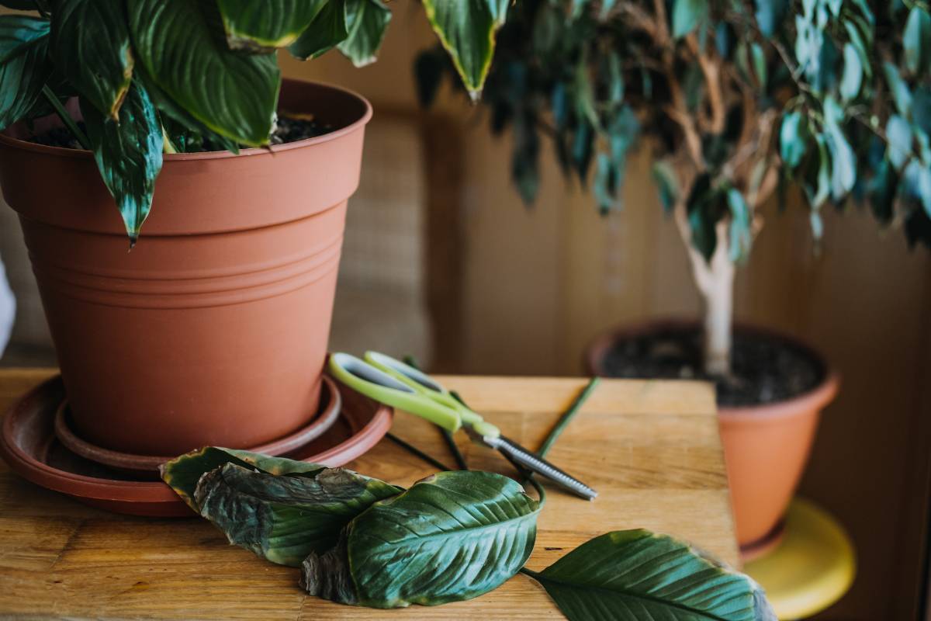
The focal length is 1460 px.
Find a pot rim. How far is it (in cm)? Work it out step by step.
Pixel: (736, 412)
Opposite edges: (599, 334), (833, 396)
Apparent span = sqrt((833 - 599)^2 + (396 - 334)^2) = 242 px
Actual span ≈ 23.3 cm
Depth = focal length * actual span / apparent span = 1460 * 23.3 / 242 = 140.6 cm
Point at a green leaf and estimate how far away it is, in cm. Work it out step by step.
Pixel: (430, 542)
Opposite edges: (303, 584), (538, 508)
Apparent span = sqrt((538 - 303)^2 + (584 - 508)^2) = 247 px
Actual span ≈ 12.4 cm
Depth = focal length * actual span / apparent span = 1460 * 12.4 / 247 = 73.3 cm
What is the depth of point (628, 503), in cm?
82.3
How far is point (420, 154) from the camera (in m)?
1.841
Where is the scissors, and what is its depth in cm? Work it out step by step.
Pixel: (439, 409)
Opposite edges: (335, 353), (596, 494)
Apparent span = sqrt((596 - 335)^2 + (494 - 353)^2) = 297 px
Actual span ≈ 17.5 cm
Depth = focal length * actual span / apparent span = 1460 * 17.5 / 297 = 86.0 cm
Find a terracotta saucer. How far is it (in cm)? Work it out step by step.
Pixel: (152, 462)
Opposite edges: (70, 451), (339, 414)
Apparent span = sqrt((339 - 70)^2 + (451 - 414)^2) = 272 px
Actual span ≈ 15.5 cm
Depth = focal length * actual span / apparent span = 1460 * 15.5 / 272 = 83.2 cm
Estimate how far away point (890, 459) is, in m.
1.756
